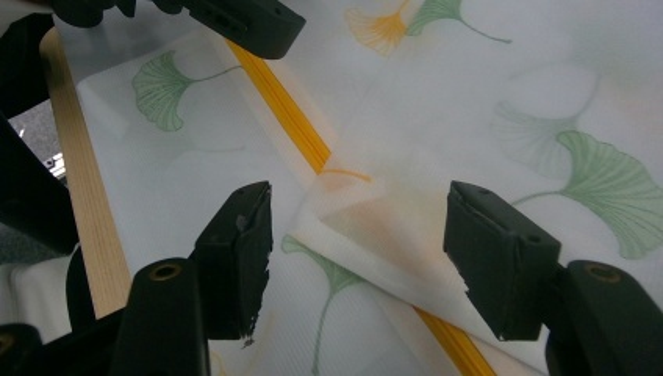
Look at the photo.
Which has the lower depth value, the spot at pixel (607, 72) or the spot at pixel (41, 91)? spot at pixel (607, 72)
Need depth of the spot at pixel (523, 75) from the camera. Give it in centimetres. 16.5
Which one is more in the foreground, the spot at pixel (211, 224) or the spot at pixel (390, 25)? spot at pixel (211, 224)
